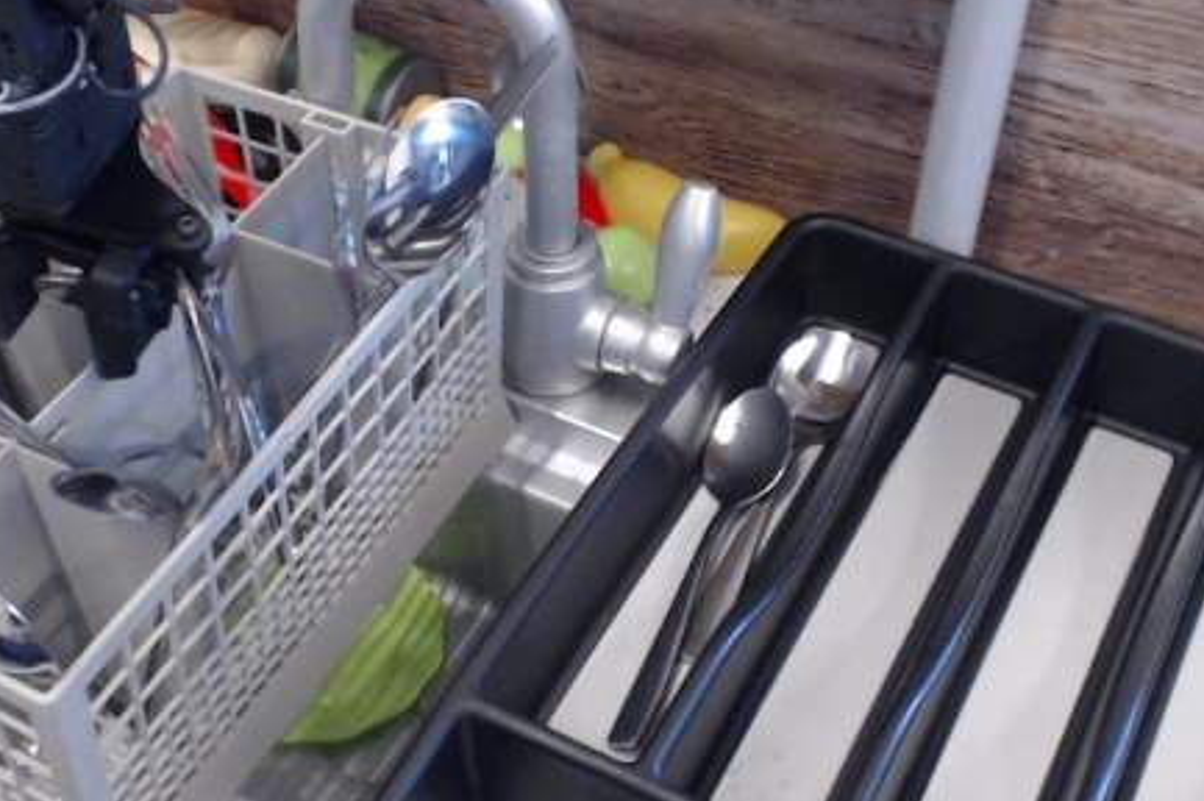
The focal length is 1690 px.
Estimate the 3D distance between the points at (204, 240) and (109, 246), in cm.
3.0
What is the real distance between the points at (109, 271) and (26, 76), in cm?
6.5
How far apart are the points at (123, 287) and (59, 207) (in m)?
0.03
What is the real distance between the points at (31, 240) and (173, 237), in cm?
5.1
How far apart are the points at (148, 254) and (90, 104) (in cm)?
4.5
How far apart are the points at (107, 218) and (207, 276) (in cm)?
3.1
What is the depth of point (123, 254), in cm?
45.8
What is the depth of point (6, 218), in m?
0.45
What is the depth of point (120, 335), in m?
0.47
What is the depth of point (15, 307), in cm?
50.7
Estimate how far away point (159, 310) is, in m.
0.50
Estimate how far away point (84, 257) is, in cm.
46.8
